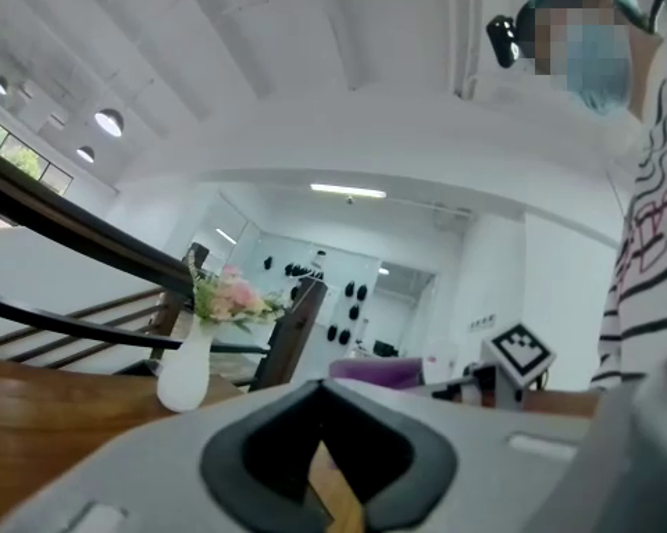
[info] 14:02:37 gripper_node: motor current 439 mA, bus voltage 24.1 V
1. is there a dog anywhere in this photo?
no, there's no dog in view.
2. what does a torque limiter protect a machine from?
damage from overload
3. Could you estimate how far the spot at pixel (462,247) is from the camera? Answer in meters. Roughly is fine.
roughly 3.5 meters
4. Depth-wise, which is further back, the spot at pixel (378,371) or the spot at pixel (210,442)?
the spot at pixel (378,371)
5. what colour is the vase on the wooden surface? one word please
white
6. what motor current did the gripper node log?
439 mA
7. What depth does the camera see the spot at pixel (217,118) at? Answer in meters. Roughly is fine.
roughly 3.1 meters
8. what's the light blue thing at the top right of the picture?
it's a face mask that a person is wearing.
